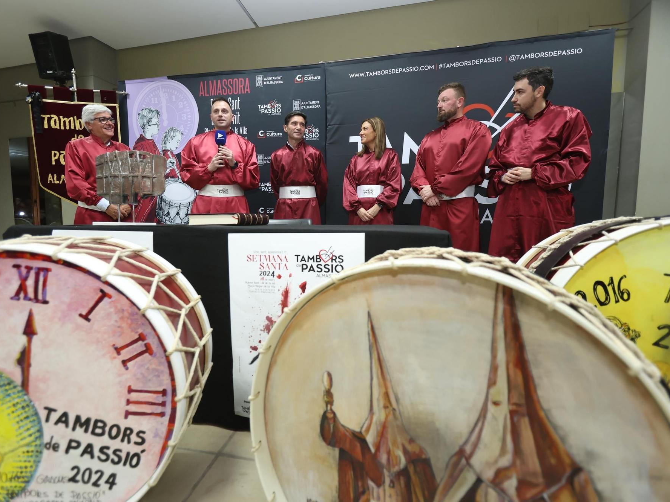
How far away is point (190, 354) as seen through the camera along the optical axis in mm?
689

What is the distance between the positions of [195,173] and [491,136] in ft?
7.75

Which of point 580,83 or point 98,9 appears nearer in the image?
point 580,83

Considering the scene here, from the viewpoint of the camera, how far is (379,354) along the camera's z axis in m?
0.55

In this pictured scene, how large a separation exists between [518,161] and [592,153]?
3.29ft

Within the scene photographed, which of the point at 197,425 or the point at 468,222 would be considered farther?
the point at 468,222

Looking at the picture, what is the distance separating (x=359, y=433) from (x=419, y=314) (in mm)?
230

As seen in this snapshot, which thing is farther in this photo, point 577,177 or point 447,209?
point 447,209

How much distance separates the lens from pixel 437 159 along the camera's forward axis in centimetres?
225

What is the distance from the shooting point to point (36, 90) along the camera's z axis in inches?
127

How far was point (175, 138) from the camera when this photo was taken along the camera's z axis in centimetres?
349

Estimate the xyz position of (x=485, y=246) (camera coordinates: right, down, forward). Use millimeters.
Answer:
(1314, -37, 2946)

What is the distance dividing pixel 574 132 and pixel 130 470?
95.2 inches

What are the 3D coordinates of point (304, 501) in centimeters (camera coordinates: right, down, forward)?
(-6, 46, 61)

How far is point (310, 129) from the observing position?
10.5ft

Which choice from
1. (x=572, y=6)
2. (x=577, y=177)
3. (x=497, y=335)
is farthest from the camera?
(x=572, y=6)

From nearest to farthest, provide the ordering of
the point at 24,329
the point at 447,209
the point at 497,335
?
the point at 497,335, the point at 24,329, the point at 447,209

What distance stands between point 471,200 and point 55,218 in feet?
18.2

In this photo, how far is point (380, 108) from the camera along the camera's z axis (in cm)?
301

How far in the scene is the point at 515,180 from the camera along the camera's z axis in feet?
6.51

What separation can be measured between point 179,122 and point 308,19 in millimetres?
1763

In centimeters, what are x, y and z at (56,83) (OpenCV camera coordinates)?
(-324, -196, 375)

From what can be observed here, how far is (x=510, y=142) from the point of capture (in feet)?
6.83
